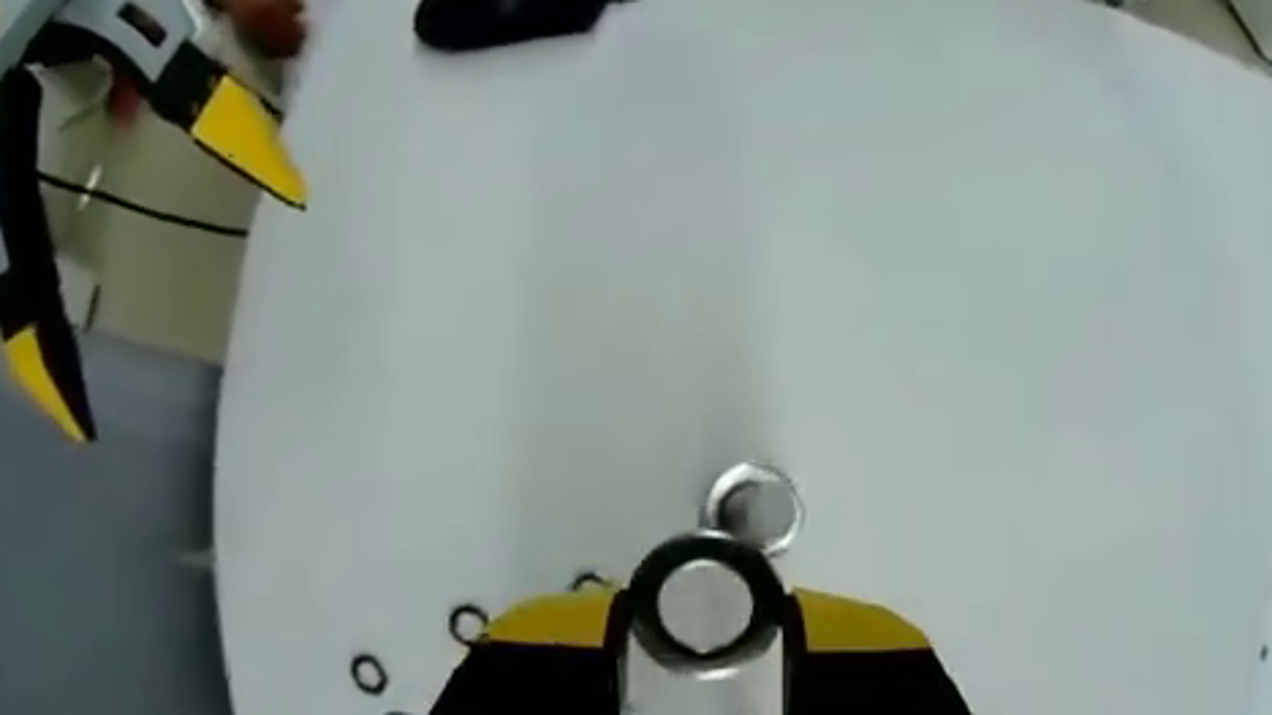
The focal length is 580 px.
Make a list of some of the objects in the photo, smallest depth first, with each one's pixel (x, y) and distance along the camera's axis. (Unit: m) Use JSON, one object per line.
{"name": "black rubber ring", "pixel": [770, 602], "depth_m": 0.123}
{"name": "black rubber ring", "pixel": [368, 672], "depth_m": 0.188}

